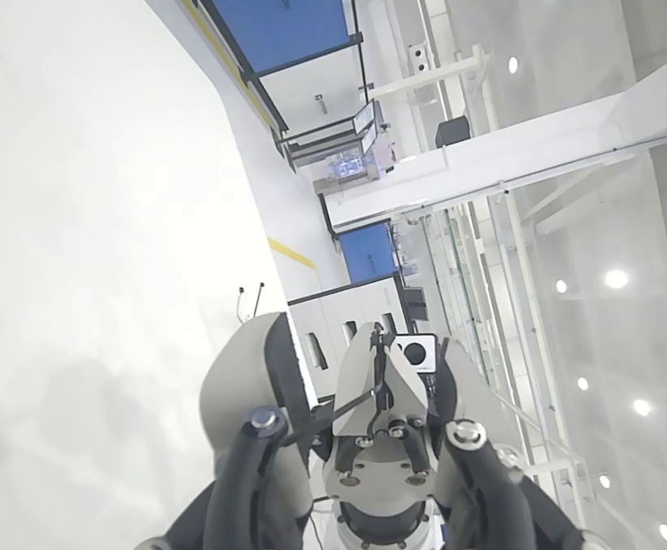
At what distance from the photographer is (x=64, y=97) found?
1.009 feet

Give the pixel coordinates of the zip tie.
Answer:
[352, 402]

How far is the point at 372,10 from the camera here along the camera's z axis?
5139 mm

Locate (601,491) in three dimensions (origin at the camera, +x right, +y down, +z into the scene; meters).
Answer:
(3.182, 2.539, 3.588)

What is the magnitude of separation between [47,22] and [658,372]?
4.240m

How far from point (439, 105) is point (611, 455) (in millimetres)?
4733

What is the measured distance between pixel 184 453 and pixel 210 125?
46.0cm

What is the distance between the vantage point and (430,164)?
365.3 cm

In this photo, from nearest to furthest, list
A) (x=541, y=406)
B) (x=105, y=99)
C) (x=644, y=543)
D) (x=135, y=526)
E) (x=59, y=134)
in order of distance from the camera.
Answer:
(x=135, y=526)
(x=59, y=134)
(x=105, y=99)
(x=644, y=543)
(x=541, y=406)

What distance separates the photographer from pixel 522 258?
450.1 cm

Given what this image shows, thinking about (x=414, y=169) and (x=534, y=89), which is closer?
(x=414, y=169)

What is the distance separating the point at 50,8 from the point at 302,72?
3.240 metres

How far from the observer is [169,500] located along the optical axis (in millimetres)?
240

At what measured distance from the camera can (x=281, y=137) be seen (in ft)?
12.551

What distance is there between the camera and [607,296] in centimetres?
344.9

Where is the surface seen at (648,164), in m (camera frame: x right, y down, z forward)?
(2.671, -0.938, 3.019)

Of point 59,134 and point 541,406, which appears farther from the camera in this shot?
point 541,406

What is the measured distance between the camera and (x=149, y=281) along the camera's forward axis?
0.319 metres
